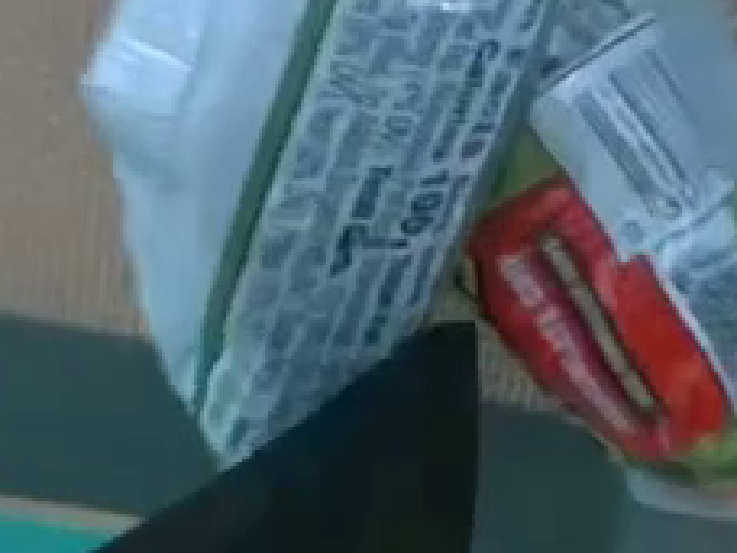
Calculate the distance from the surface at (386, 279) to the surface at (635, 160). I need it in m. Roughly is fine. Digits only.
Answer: 0.03
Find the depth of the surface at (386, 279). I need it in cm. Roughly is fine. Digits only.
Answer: 10
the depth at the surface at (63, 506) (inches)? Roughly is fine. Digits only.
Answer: 6
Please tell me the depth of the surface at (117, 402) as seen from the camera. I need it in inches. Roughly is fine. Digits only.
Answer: 6
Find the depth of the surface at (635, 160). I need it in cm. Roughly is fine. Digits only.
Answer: 10
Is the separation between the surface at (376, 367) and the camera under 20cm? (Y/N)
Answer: Y
